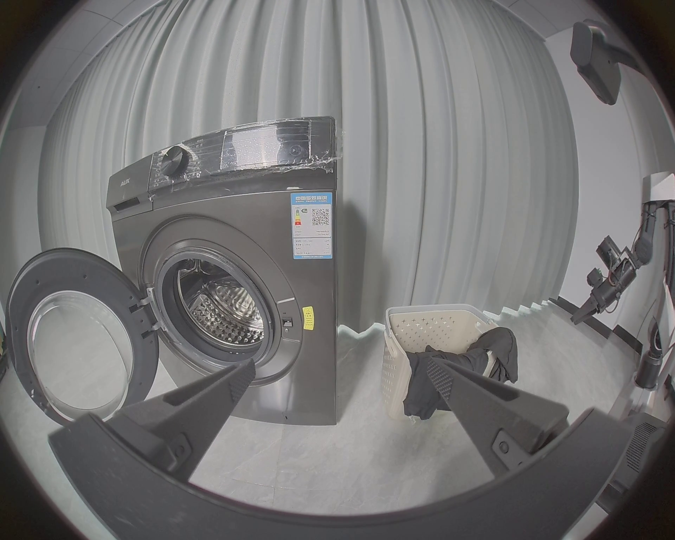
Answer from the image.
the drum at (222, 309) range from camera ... 24.6 inches
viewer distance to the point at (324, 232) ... 11.8 inches
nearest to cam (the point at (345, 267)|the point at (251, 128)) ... the point at (251, 128)
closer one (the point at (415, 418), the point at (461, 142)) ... the point at (415, 418)
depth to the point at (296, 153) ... 9.8 inches
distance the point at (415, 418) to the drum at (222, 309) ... 32.8 inches
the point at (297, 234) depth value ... 11.8 inches
